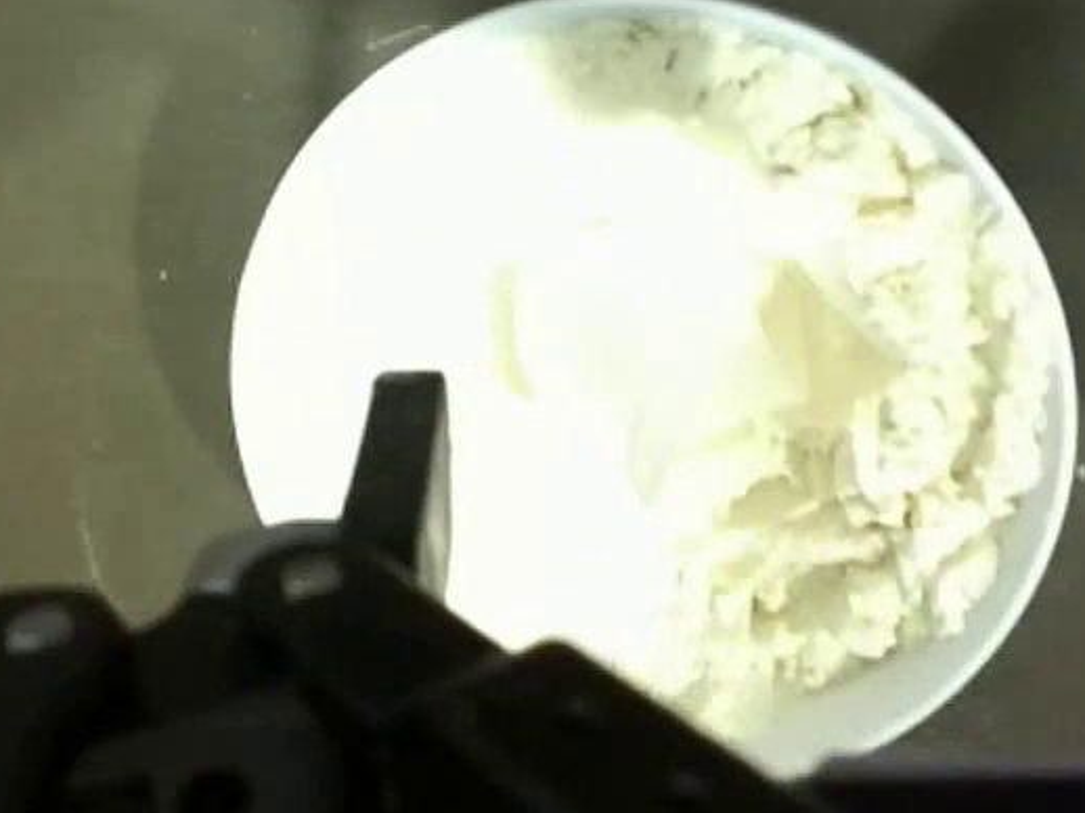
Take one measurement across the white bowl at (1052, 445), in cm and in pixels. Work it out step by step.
Actual span ≈ 15.9 cm
Edges: (294, 161), (1061, 527)
Span in pixels = √((1061 - 294)² + (527 - 161)²) = 850 px
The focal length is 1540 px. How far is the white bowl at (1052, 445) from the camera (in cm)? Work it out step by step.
Distance from the camera = focal length · actual span / span in pixels = 1540 · 15.9 / 850 = 28.8 cm
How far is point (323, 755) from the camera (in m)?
0.107
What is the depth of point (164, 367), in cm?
39.0
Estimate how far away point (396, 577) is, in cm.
11.7
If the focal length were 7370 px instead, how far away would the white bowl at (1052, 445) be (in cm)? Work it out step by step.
Distance from the camera = focal length · actual span / span in pixels = 7370 · 15.9 / 850 = 137.9 cm
